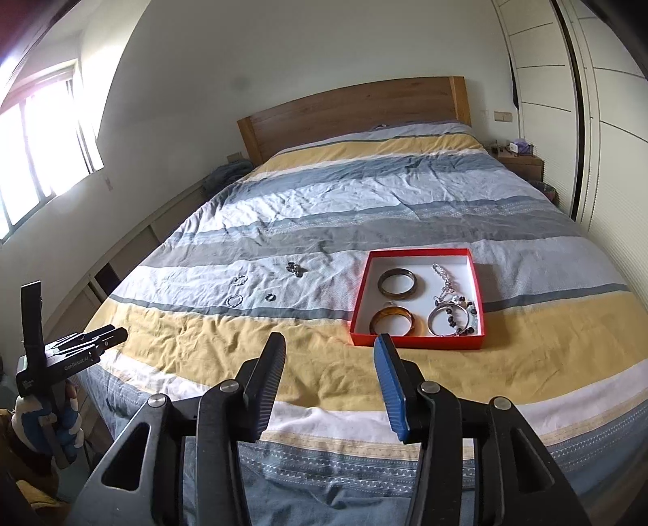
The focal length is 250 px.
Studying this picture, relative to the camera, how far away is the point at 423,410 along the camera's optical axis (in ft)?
0.22

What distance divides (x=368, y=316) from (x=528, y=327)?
280 mm

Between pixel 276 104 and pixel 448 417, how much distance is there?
2.20 m

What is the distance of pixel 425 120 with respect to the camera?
1.49 metres

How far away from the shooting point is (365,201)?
0.82 meters

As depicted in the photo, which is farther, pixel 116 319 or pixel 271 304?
pixel 116 319

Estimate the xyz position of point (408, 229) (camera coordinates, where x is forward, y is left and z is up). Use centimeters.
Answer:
(60.9, -19.9, 11.9)

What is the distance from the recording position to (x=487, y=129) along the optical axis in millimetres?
1441

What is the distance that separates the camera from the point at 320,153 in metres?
1.46

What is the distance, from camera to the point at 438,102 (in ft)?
4.54

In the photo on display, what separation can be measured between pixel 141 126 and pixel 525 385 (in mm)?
2307

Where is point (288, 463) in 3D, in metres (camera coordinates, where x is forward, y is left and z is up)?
(0.246, 0.052, -0.236)

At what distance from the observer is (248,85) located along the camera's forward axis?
1.56m

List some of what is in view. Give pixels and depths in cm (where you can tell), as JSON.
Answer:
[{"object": "silver chain", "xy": [442, 279]}, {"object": "amber bangle", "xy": [392, 321]}, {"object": "small dark ring", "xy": [270, 297]}, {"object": "red tray", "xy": [361, 302], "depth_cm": 44.1}, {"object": "dark bangle", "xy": [398, 282]}]

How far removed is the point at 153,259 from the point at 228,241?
40.7 cm

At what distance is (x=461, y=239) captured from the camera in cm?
51.7

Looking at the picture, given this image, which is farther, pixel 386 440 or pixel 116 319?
pixel 116 319

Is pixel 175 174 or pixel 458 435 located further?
pixel 175 174
